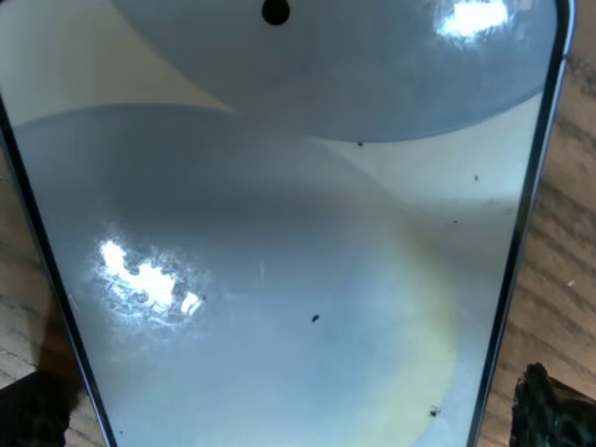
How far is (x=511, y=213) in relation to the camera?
74 mm

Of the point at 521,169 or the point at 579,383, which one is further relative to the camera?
the point at 579,383

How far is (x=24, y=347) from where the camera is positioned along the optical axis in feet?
0.29

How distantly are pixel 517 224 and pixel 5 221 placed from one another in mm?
82

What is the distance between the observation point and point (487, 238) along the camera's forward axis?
76 mm

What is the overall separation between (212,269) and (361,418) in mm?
44

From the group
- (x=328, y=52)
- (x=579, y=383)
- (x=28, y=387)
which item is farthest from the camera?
(x=579, y=383)

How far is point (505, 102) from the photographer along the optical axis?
6.5 centimetres

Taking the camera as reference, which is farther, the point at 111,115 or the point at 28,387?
the point at 28,387

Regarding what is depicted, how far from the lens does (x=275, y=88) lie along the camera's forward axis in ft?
0.20

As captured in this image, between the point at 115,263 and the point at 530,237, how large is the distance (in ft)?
0.24

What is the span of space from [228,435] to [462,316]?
5.1 centimetres

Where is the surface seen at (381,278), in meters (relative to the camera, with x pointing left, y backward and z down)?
(-0.014, -0.078, 0.009)

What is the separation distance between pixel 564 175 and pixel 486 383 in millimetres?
41

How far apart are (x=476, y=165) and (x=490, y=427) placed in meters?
0.07

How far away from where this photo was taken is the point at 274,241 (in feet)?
0.24

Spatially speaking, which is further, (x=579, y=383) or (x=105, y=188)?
(x=579, y=383)

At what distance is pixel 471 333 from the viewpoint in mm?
85

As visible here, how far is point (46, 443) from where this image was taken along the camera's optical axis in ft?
0.29

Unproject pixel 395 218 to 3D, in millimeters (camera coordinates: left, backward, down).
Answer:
(-15, -73, -1)

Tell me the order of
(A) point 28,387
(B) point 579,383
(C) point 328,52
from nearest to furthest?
(C) point 328,52
(A) point 28,387
(B) point 579,383

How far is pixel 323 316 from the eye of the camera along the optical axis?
0.265 feet

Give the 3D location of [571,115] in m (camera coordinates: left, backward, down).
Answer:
(-0.044, -0.077, -0.017)
